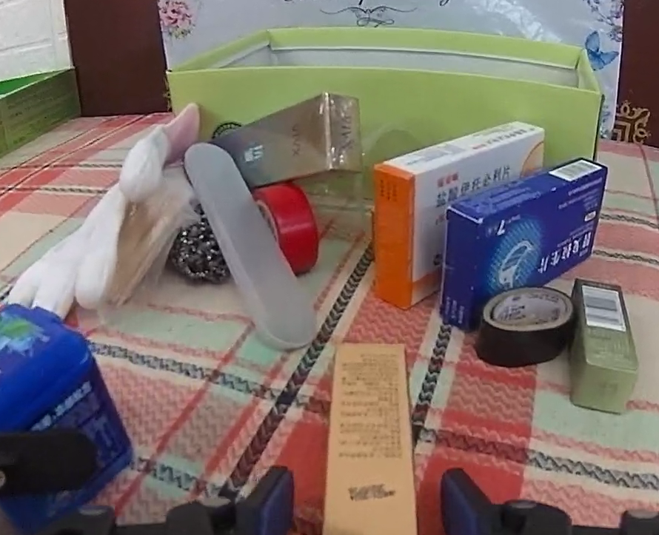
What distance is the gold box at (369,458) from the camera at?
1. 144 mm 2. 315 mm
1

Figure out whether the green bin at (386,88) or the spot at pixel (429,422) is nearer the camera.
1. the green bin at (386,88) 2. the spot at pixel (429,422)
2

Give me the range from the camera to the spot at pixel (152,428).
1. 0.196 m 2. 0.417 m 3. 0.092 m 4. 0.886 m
1

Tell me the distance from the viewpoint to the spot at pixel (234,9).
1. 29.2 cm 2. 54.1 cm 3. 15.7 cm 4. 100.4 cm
2

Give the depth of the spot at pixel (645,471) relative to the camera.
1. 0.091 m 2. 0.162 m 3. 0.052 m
2

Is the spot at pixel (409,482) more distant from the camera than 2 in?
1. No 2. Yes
2

